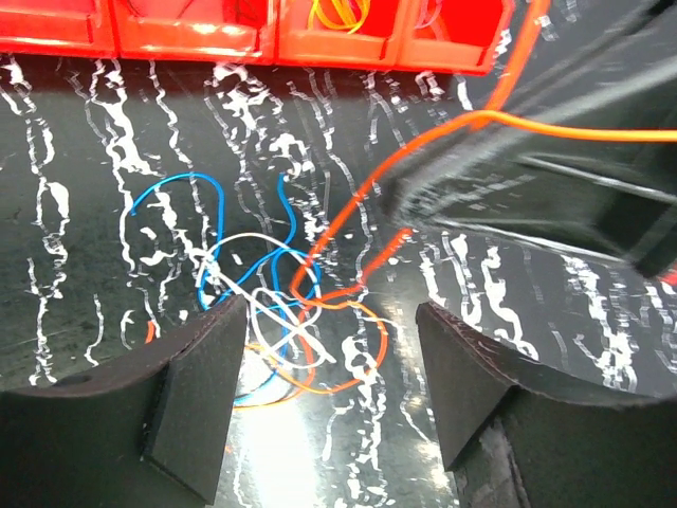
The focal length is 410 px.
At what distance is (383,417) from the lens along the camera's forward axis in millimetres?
350

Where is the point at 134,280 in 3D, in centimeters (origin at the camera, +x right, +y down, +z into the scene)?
(-15.1, 1.7, 30.2)

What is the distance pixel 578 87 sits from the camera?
9.6 centimetres

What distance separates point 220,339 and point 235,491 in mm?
239

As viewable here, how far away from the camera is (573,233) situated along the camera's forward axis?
0.126 metres

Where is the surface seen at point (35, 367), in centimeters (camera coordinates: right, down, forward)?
(-20.1, 7.2, 26.9)

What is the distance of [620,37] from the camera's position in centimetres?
9.9

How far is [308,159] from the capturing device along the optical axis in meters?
0.377

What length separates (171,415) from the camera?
3.12 inches

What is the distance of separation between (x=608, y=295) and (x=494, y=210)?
0.465 m

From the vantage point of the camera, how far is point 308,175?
1.225ft

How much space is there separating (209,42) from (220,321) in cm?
29.1

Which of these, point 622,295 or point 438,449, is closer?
point 438,449

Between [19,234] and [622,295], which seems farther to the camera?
[622,295]

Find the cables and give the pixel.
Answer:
(264,312)

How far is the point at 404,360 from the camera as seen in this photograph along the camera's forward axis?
369 mm

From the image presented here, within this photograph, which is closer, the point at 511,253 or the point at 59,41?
the point at 59,41

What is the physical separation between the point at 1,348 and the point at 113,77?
8.54 inches
